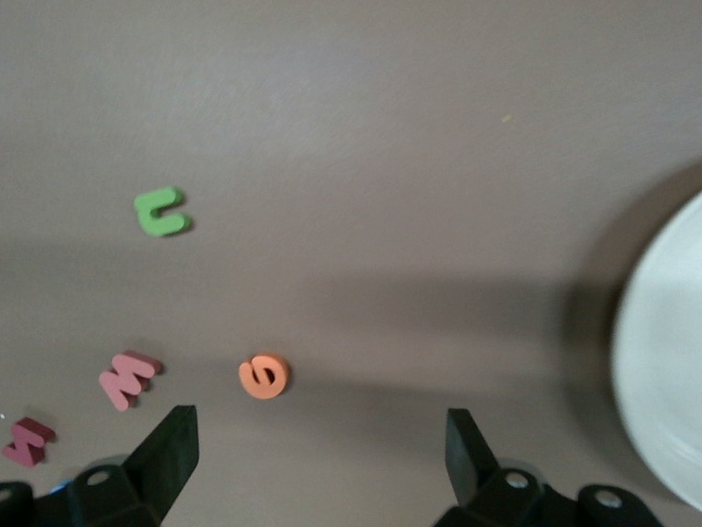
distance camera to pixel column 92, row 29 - 224mm
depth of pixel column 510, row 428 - 237mm
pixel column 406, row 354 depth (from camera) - 236mm
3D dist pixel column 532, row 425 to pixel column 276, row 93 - 228mm
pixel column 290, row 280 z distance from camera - 235mm
